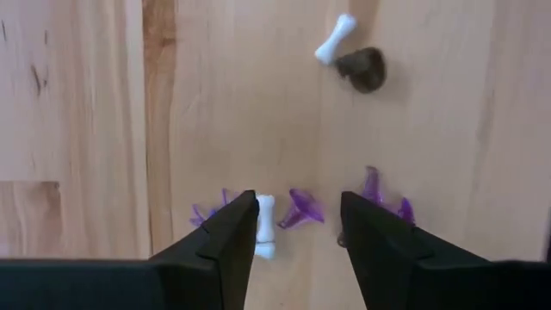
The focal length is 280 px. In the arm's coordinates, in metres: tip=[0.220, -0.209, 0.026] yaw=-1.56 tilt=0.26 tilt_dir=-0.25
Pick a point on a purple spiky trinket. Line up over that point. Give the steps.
Purple spiky trinket: pixel (300, 207)
Going straight down, the gripper lands at: (291, 185)
Error right in the image ≈ 0.006 m
Error up in the image ≈ -0.012 m
Image right, in the arm's axes = (cos(yaw), sin(yaw)) = (cos(-1.56), sin(-1.56)) = (0.011, -1.000)
Image up, in the arm's axes = (-sin(yaw), cos(yaw)) = (1.000, 0.011)
Move = error right × image right + error up × image up = 0.006 × (0.011, -1.000) + (-0.012) × (1.000, 0.011) = (-0.012, -0.006) m
New position = tip + move = (0.220, -0.209) + (-0.012, -0.006) = (0.208, -0.215) m
Length of the move = √((-0.012)² + (-0.006)²) = 0.013 m
Lined up before the move (within 0.02 m)? 0.013 < 0.02, so yes
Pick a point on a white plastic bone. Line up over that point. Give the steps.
White plastic bone: pixel (264, 226)
Going straight down, the gripper lands at: (291, 185)
Error right in the image ≈ -0.014 m
Error up in the image ≈ -0.021 m
Image right, in the arm's axes = (cos(yaw), sin(yaw)) = (cos(-1.56), sin(-1.56)) = (0.011, -1.000)
Image up, in the arm's axes = (-sin(yaw), cos(yaw)) = (1.000, 0.011)
Move = error right × image right + error up × image up = -0.014 × (0.011, -1.000) + (-0.021) × (1.000, 0.011) = (-0.021, 0.014) m
New position = tip + move = (0.220, -0.209) + (-0.021, 0.014) = (0.199, -0.195) m
Length of the move = √((-0.021)² + 0.014²) = 0.025 m
Lined up before the move (within 0.02 m)? 0.025 ≥ 0.02, so no
